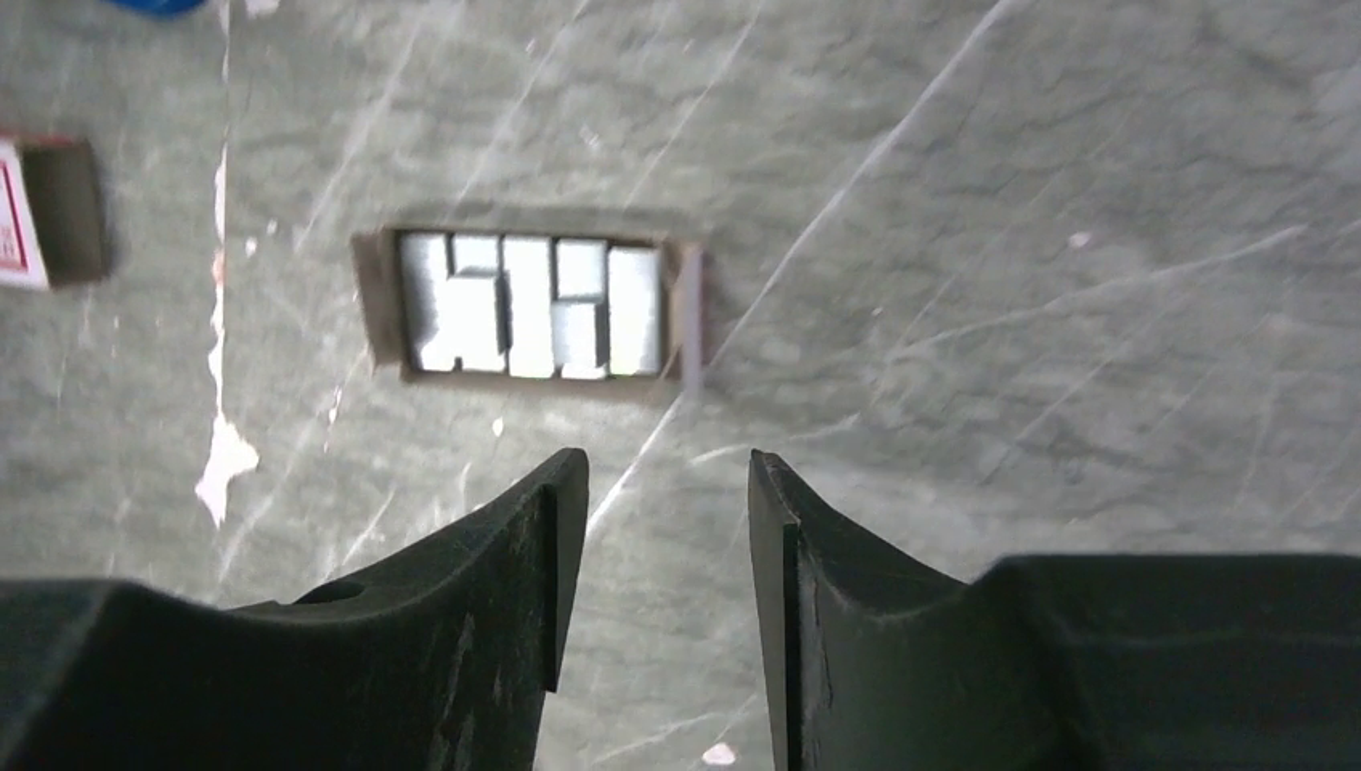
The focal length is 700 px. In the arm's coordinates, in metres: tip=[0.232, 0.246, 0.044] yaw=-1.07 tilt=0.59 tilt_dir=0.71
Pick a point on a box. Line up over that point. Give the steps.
Box: at (53, 256)
Spot straight below the gripper: (692, 412)
Offset right in the picture ~ -0.169 m
Offset up in the picture ~ 0.040 m
Picture right, in the arm's axes = (cos(yaw), sin(yaw)) = (cos(-1.07), sin(-1.07)) = (0.480, -0.877)
Picture up, in the arm's axes = (-sin(yaw), cos(yaw)) = (0.877, 0.480)
Move = offset right * picture right + offset up * picture up = -0.169 * (0.480, -0.877) + 0.040 * (0.877, 0.480) = (-0.046, 0.167) m
Goal = tip + move = (0.232, 0.246) + (-0.046, 0.167) = (0.186, 0.413) m
Length of the move = sqrt((-0.046)**2 + 0.167**2) = 0.173 m
Lined up to begin with (within 0.02 m)? 0.173 >= 0.02, so no
